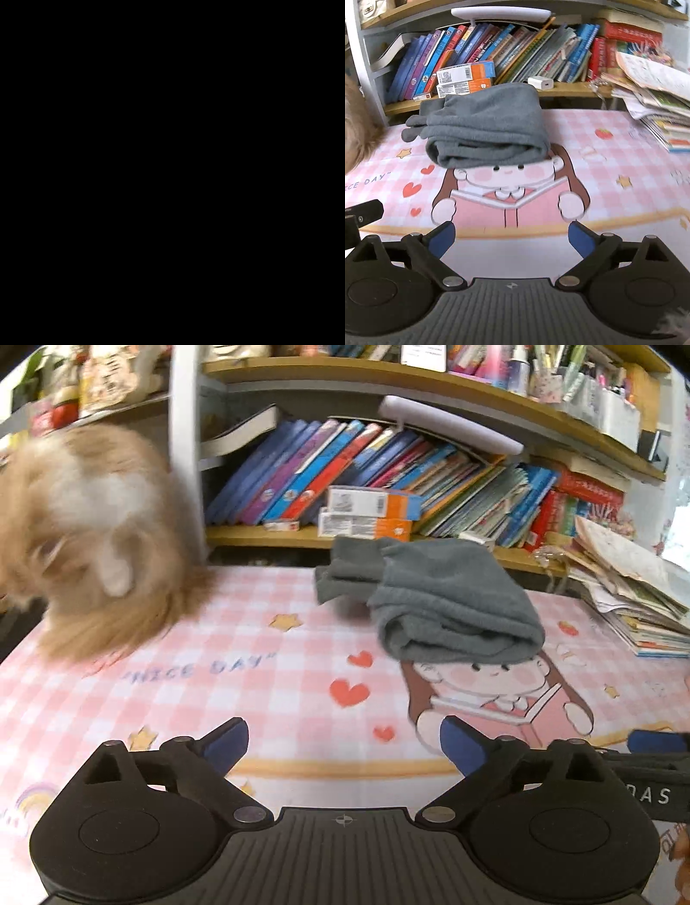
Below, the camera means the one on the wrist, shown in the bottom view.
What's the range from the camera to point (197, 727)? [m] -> I'd estimate 0.221 meters.
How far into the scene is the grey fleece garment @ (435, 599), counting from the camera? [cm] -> Close to 27.8 centimeters.
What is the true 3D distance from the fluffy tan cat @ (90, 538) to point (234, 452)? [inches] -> My estimate is 12.4 inches.
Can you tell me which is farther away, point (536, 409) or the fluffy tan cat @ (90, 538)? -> Looks like point (536, 409).
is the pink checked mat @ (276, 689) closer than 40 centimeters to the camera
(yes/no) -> Yes.
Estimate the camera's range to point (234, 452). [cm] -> Close to 46.1 centimeters.
